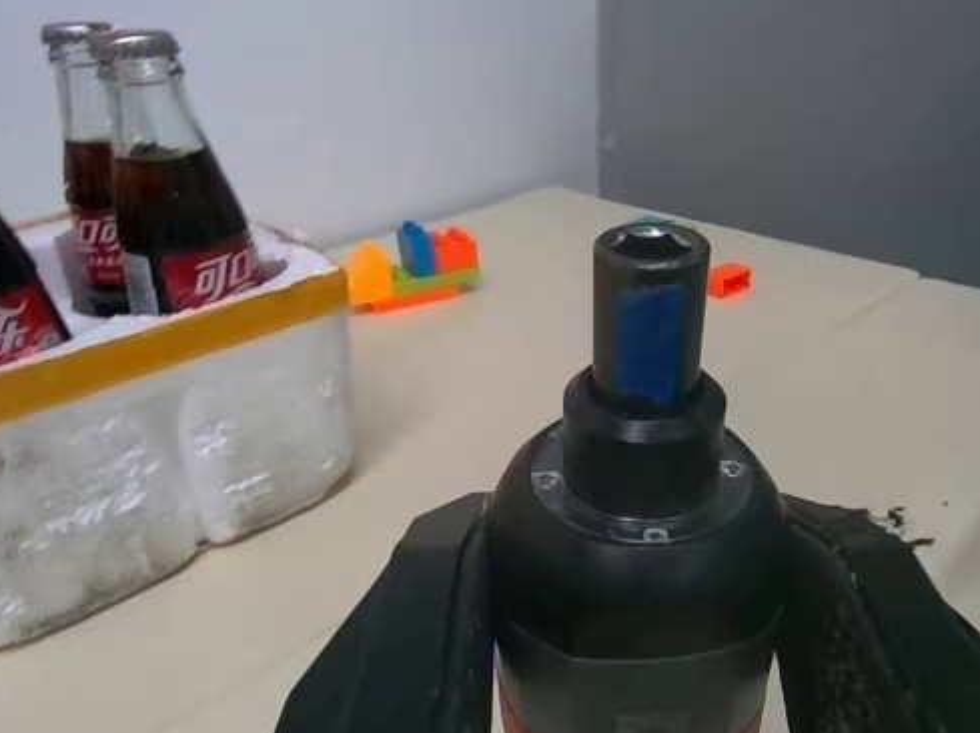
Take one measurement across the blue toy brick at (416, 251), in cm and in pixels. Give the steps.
Physical size ~ 3.5 cm
Opposite edges: (416, 223), (416, 275)
Apparent size = 275 - 223 = 52 px
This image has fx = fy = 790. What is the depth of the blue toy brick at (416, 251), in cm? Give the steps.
Depth = focal length * physical size / apparent size = 790 * 3.5 / 52 = 53.2 cm
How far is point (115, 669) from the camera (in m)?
0.266
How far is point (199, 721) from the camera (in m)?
0.248
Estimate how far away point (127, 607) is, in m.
0.293
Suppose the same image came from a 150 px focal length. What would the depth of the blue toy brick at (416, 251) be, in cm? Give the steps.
Depth = focal length * physical size / apparent size = 150 * 3.5 / 52 = 10.1 cm
